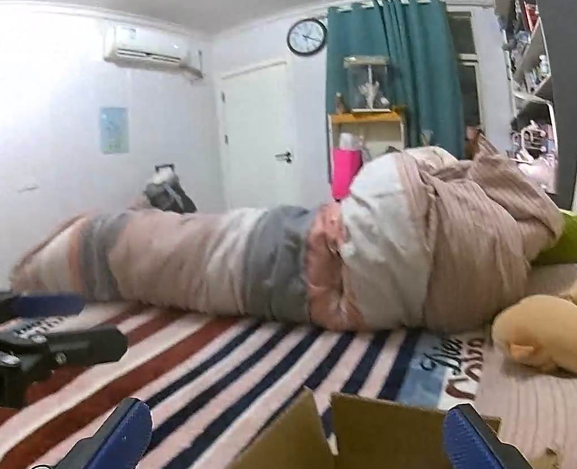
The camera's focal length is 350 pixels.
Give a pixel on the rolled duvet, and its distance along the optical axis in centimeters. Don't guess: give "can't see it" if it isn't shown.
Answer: (323, 258), 71 cm
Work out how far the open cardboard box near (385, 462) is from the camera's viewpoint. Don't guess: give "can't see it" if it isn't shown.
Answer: Roughly 22 cm
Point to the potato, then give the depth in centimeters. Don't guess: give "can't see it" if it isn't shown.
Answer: can't see it
